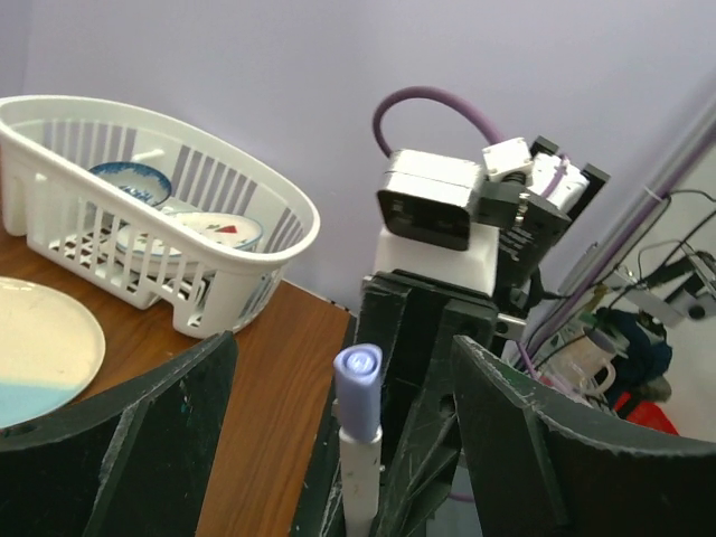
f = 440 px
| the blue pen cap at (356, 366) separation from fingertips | 4cm |
